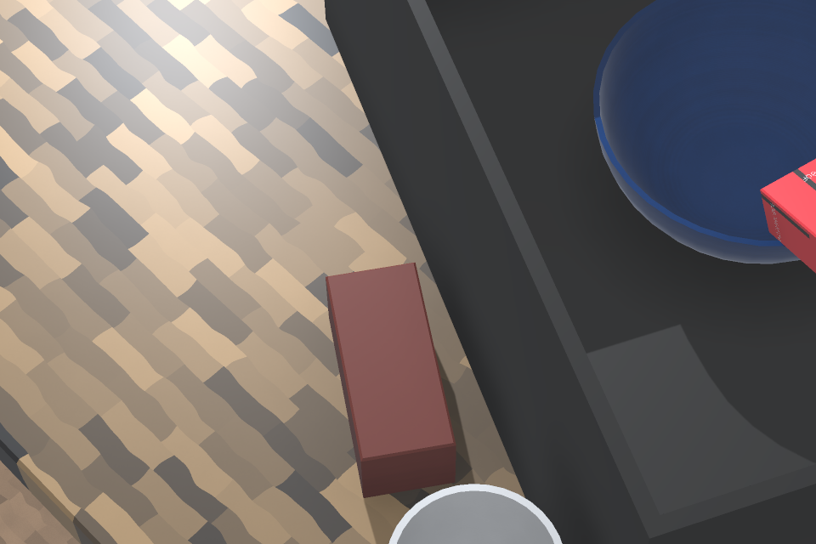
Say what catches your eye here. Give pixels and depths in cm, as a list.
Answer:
- block (390, 380): 86.1 cm

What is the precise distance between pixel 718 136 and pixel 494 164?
0.796 feet

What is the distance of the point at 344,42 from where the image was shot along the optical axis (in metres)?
0.986

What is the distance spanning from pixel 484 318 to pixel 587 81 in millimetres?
201

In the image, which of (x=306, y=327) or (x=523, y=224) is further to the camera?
(x=306, y=327)

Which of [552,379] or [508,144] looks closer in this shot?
[552,379]

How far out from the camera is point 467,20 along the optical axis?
1.017 meters

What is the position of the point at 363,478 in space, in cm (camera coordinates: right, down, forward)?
(-2.0, 9.2, 85.4)

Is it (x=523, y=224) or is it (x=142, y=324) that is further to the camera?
(x=142, y=324)

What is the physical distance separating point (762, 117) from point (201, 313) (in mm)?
301

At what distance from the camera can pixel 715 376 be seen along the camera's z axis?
0.901 m

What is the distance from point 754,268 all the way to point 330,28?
26.0 cm

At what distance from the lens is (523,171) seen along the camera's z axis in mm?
965

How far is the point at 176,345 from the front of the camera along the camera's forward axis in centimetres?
91.7

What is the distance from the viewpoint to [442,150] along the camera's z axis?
828mm

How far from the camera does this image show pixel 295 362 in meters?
0.911

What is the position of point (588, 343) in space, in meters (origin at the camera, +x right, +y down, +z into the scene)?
(0.086, 0.034, 0.911)

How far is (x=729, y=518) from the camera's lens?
68.7cm
